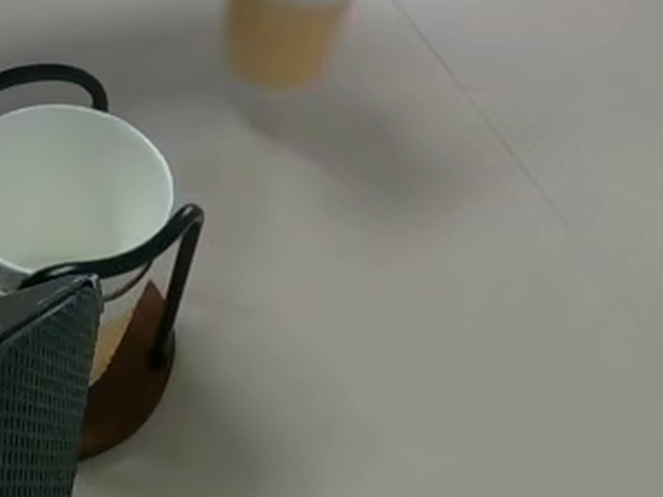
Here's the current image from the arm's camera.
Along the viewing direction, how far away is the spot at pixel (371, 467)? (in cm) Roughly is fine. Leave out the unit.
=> 38
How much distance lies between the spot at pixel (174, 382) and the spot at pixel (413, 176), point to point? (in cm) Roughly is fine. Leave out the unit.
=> 19
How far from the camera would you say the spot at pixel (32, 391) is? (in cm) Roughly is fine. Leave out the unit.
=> 8
